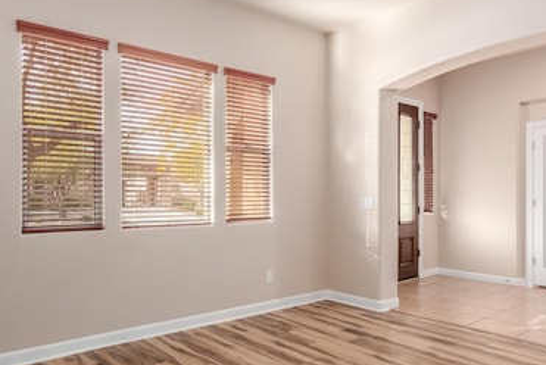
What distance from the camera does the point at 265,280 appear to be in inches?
190

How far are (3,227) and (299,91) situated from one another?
3.40m

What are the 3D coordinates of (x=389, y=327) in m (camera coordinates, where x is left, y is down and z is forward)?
(-1.13, 1.42, 4.26)

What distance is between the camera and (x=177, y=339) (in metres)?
3.84

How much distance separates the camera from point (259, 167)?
192 inches

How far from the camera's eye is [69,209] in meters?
3.49

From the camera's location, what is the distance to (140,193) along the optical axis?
3901mm

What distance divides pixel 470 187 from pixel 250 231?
3.97 metres

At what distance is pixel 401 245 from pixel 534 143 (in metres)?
2.30

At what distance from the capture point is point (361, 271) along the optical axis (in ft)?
16.7

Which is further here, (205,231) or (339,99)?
(339,99)

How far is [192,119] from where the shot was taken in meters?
4.29

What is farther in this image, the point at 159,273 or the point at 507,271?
the point at 507,271

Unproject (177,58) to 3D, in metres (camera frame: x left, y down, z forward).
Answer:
(0.91, -1.17, 4.15)

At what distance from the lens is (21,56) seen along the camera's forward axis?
10.8 feet

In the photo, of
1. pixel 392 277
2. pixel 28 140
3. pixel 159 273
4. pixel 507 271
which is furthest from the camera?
pixel 507 271

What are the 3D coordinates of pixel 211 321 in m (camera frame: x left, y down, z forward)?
(0.62, 1.39, 4.31)

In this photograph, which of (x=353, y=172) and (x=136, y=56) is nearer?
(x=136, y=56)

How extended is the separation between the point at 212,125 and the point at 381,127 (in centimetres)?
190

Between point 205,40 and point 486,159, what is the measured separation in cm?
464

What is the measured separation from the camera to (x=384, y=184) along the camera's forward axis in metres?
4.97

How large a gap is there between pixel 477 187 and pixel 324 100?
300 cm

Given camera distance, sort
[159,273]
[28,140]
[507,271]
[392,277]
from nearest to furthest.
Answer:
[28,140] → [159,273] → [392,277] → [507,271]
